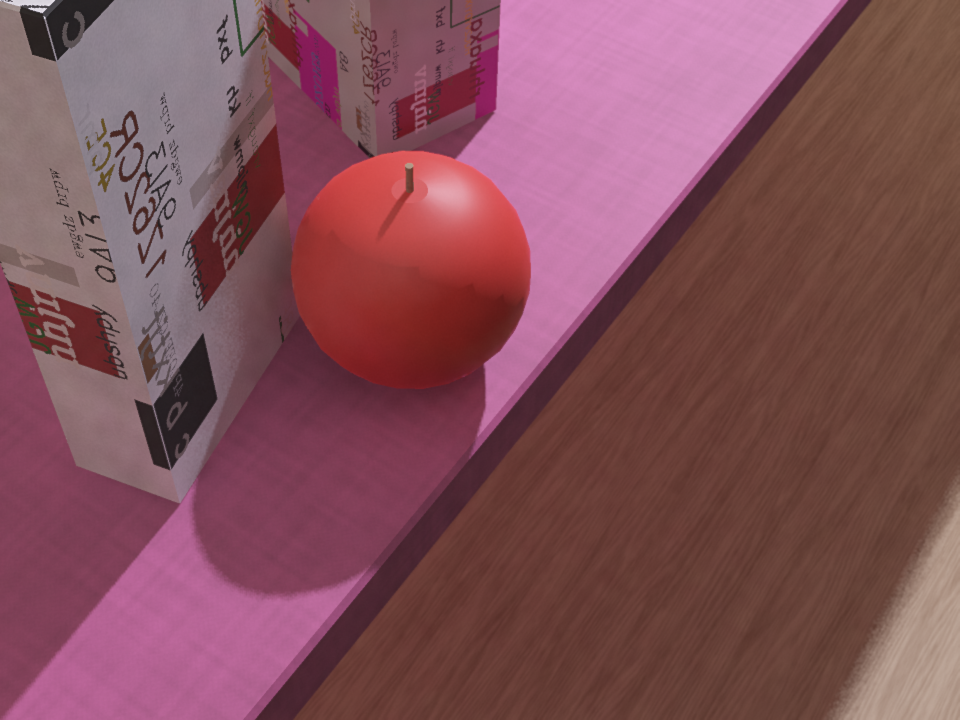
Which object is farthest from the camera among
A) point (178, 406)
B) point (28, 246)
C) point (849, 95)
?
point (849, 95)

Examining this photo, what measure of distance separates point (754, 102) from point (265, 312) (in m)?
0.232

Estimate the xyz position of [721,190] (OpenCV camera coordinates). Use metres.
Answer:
(0.301, -0.212, 1.669)

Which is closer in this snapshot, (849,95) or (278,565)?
(278,565)

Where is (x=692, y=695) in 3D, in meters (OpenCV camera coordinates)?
(0.198, 0.312, 1.245)

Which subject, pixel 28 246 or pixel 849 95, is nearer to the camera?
pixel 28 246

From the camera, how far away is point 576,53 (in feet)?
1.861

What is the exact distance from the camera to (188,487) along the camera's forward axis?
0.424 m

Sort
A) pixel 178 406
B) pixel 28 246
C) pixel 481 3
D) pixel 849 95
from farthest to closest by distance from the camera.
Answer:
pixel 849 95, pixel 481 3, pixel 178 406, pixel 28 246

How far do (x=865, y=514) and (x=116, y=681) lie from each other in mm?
1111

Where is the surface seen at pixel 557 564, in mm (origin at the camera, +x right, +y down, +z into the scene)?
(77, 203, 1329)

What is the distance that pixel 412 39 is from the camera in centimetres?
48.5

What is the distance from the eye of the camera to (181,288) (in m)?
0.376

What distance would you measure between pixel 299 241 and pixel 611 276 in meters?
0.124

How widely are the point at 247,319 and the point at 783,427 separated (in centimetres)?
109.4

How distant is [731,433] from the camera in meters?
1.434

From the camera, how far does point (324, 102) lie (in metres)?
0.534

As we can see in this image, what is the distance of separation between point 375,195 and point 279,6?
15.3cm

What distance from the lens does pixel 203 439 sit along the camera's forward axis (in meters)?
0.423

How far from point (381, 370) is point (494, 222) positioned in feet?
0.191

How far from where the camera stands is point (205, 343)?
1.320 feet

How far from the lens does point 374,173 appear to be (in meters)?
0.417
